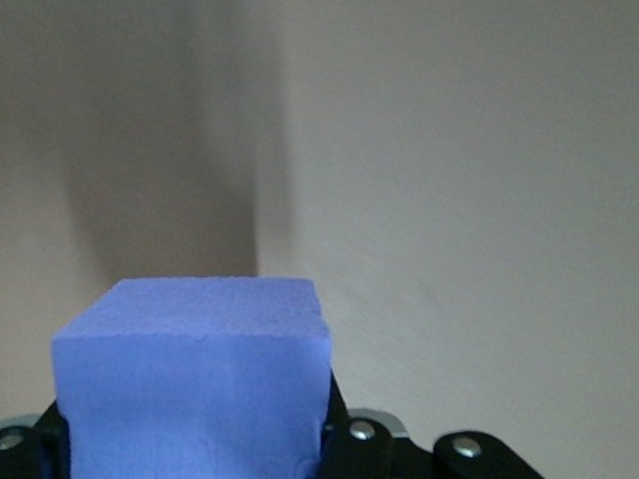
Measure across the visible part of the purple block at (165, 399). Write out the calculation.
Actual size ≈ 5.7 cm
Opposite edges: (57, 399), (327, 399)
Apparent size = 327 − 57 = 270 px
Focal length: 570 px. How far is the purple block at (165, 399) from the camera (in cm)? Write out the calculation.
Distance from the camera = focal length × actual size / apparent size = 570 × 5.7 / 270 = 12.0 cm
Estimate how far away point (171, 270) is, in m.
0.235
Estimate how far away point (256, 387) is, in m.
0.115
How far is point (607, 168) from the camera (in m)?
0.237
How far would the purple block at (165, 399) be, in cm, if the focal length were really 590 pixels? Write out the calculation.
Distance from the camera = focal length × actual size / apparent size = 590 × 5.7 / 270 = 12.5 cm
